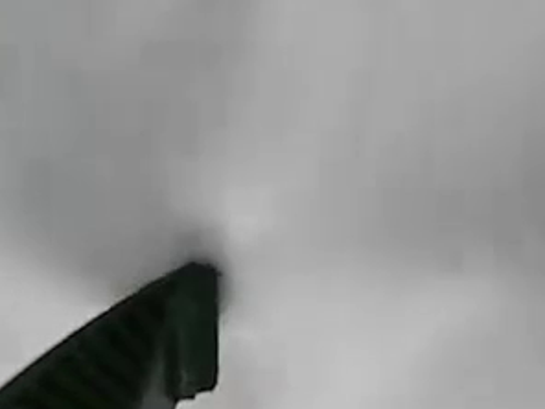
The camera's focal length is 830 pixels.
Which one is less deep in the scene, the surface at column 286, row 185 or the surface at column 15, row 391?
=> Going with the surface at column 15, row 391.
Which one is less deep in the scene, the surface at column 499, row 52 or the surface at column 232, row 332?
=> Going with the surface at column 499, row 52.
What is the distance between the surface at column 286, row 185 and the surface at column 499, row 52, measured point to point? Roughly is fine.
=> approx 4 centimetres
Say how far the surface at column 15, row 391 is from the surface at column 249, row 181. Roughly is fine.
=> ~4 centimetres
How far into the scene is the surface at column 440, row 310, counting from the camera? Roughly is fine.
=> Roughly 13 centimetres.
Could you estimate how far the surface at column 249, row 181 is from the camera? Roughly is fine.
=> Its depth is about 12 centimetres.
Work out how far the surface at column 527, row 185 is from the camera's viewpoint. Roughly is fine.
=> 12 centimetres.
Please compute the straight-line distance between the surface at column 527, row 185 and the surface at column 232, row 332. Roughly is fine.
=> Somewhere around 5 centimetres.
